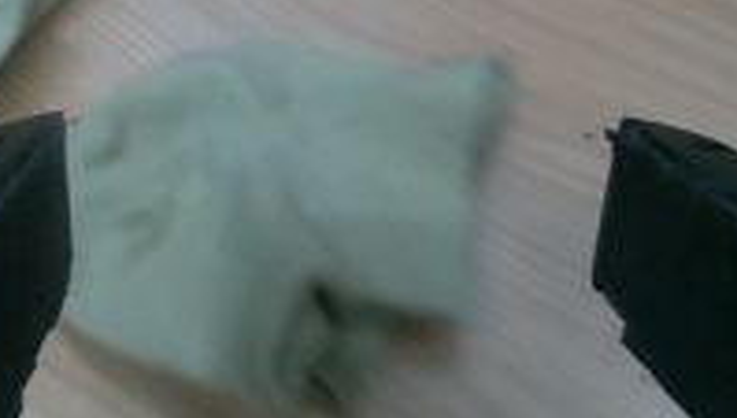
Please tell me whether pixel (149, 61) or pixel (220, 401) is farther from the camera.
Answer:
Between pixel (149, 61) and pixel (220, 401), the more distant from the lens is pixel (149, 61).
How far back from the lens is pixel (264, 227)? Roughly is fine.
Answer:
Measured from the camera, pixel (264, 227) is 7 in away.
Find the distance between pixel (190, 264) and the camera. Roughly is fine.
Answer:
Pixel (190, 264) lies at roughly 7 in from the camera.
